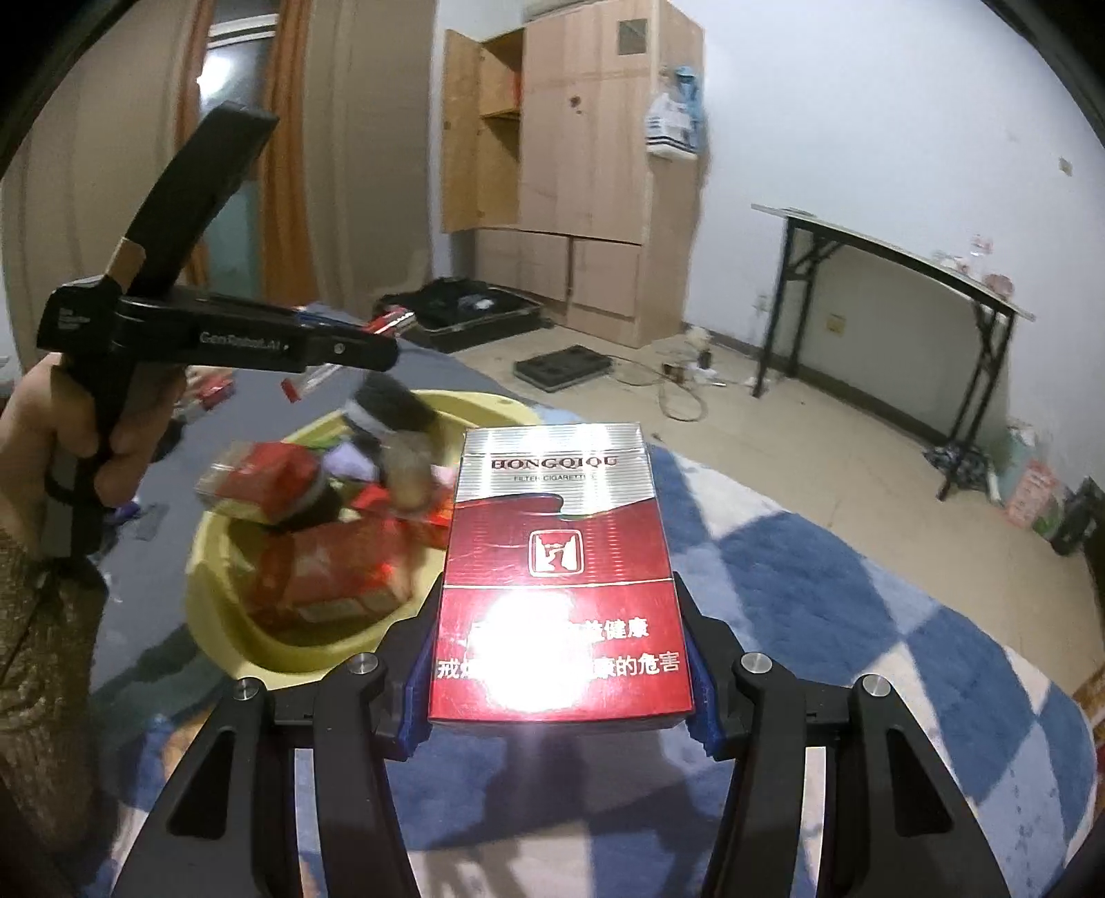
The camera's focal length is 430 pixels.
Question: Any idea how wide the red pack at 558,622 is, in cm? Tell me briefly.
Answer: The red pack at 558,622 is approximately 5.6 centimeters in width.

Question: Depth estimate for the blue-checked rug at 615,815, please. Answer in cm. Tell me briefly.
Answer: The camera is separated from the blue-checked rug at 615,815 by 14.0 centimeters.

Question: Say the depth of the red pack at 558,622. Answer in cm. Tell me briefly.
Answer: The z-distance from the camera to the red pack at 558,622 is 9.5 centimeters.

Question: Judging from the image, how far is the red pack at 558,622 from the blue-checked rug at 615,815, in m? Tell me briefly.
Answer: From the red pack at 558,622 to the blue-checked rug at 615,815 it is 0.124 meters.

